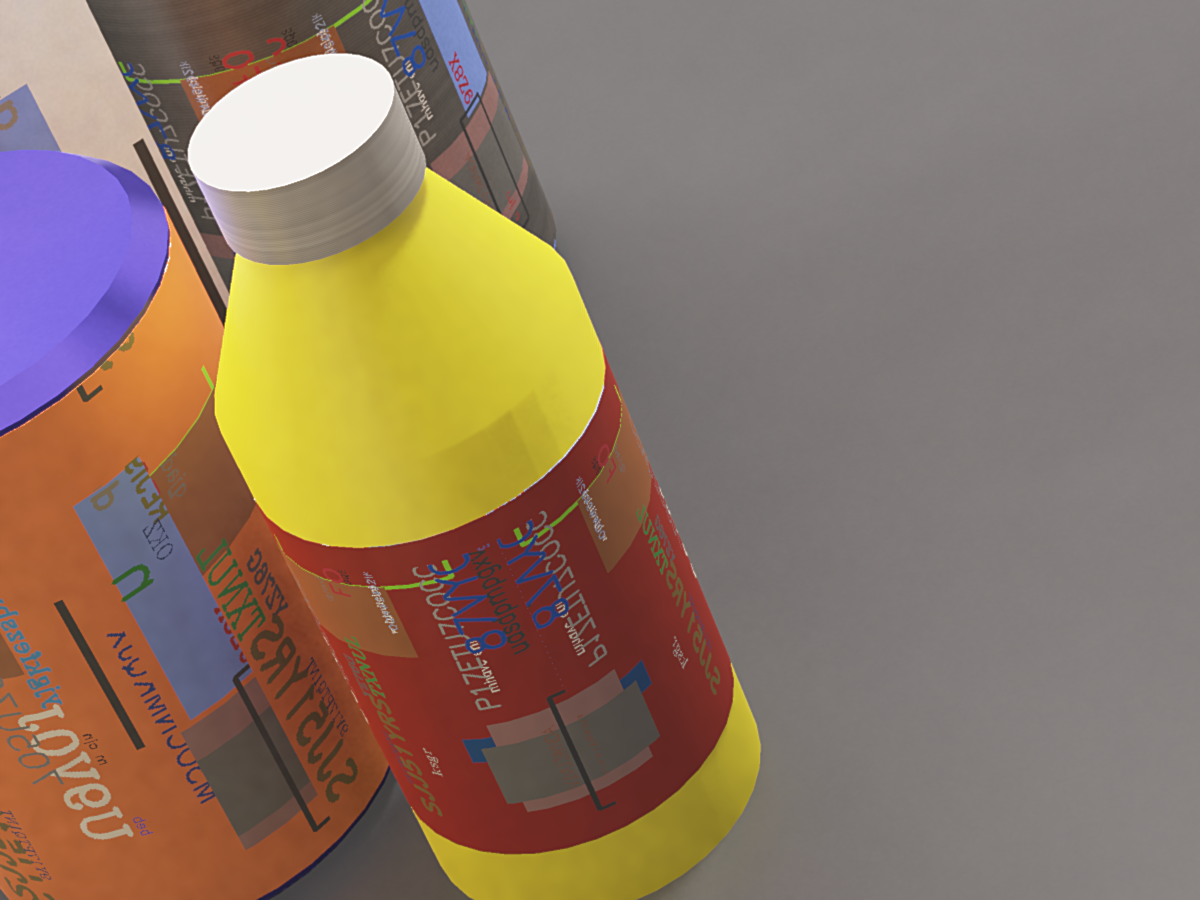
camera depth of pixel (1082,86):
67 cm
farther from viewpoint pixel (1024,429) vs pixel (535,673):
pixel (1024,429)
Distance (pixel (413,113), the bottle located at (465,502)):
15 cm
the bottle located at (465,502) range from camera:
50 cm
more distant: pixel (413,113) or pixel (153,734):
pixel (413,113)
